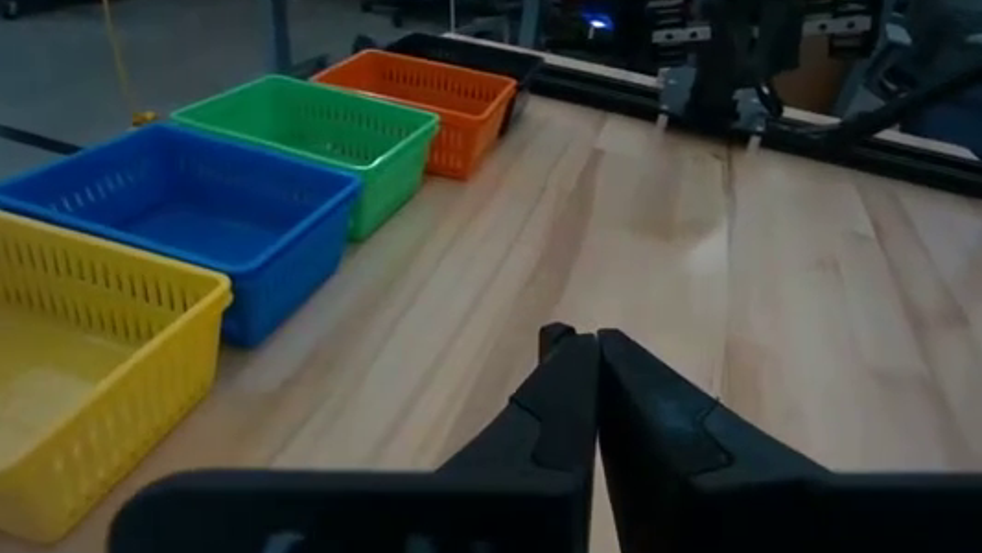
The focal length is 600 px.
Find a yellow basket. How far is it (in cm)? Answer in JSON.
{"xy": [89, 317], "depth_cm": 31.5}
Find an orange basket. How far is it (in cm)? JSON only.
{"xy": [465, 94], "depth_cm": 60.6}
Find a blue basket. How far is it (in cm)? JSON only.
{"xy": [199, 198], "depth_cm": 42.2}
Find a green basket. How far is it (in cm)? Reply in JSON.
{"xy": [367, 135], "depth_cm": 50.7}
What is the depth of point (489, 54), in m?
0.727
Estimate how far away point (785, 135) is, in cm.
70.4
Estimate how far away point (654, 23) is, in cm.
52.2
